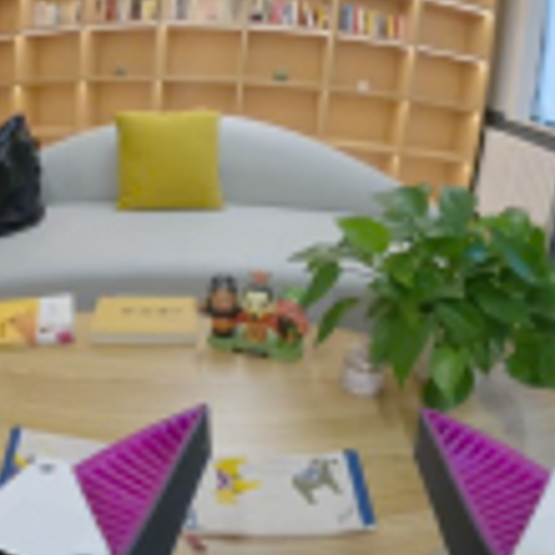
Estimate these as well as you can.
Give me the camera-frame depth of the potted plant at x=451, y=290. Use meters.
0.543 meters.
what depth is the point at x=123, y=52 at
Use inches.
104.8 inches.
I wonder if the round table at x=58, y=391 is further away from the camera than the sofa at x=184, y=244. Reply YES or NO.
NO.
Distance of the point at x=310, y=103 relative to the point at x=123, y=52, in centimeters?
139.5 centimeters.
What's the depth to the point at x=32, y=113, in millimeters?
2755 millimeters.
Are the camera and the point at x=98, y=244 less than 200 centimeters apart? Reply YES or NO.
YES.
